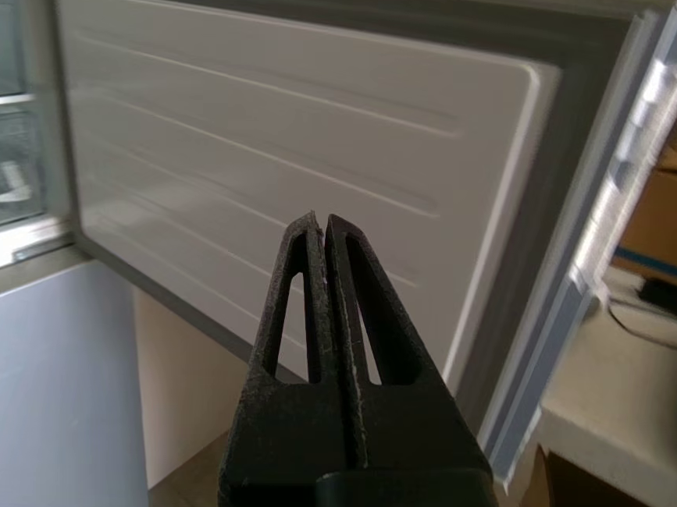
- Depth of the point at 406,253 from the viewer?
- 36.0 centimetres
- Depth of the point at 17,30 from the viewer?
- 56.4 centimetres
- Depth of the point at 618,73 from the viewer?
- 26.9 centimetres
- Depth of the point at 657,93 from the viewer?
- 27.9 centimetres
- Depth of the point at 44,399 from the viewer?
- 70.9 centimetres
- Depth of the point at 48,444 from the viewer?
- 74.3 centimetres
